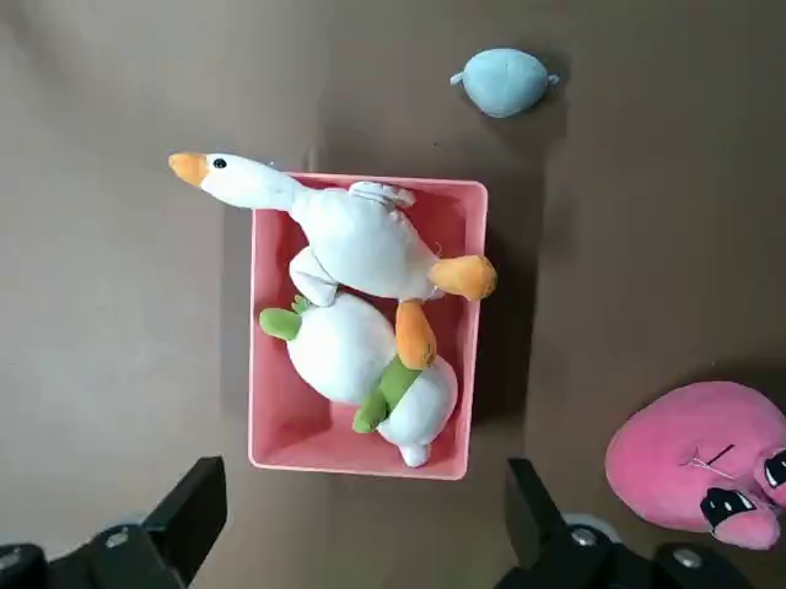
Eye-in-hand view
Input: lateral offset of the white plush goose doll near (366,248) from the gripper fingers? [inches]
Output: 0.8 to the left
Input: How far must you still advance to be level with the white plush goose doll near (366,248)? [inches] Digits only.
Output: 13.5
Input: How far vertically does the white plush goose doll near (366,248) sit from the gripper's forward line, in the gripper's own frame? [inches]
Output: 2.6 up
